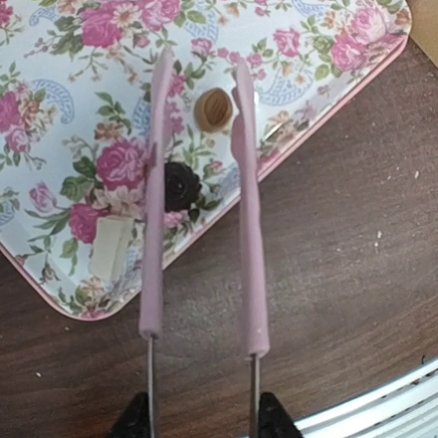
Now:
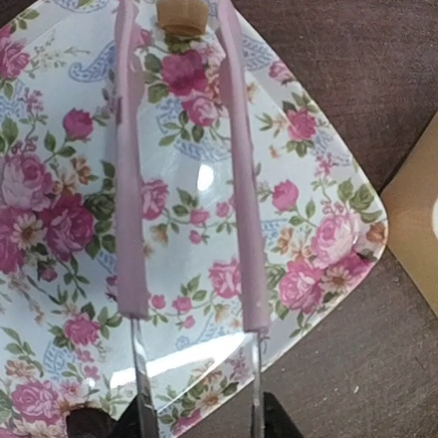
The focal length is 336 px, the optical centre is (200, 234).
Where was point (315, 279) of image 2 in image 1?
[359, 51]
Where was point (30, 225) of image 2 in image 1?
[127, 10]
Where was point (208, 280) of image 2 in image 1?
[273, 42]
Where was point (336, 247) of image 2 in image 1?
[373, 30]
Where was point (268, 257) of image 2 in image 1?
[318, 30]
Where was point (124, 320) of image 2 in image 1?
[207, 72]
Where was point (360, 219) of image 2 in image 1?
[388, 12]
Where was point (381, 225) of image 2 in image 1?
[405, 11]
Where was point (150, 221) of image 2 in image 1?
[224, 1]
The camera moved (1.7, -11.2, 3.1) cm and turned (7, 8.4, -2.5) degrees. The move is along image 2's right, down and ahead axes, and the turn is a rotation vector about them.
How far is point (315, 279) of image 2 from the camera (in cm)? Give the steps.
In image 1: (359, 51)
Lens distortion: too large to triangulate
Depth by eye ~ 17.0 cm
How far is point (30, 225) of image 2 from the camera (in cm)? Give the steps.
In image 1: (127, 10)
Lens distortion: too large to triangulate
Depth by eye ~ 14.6 cm
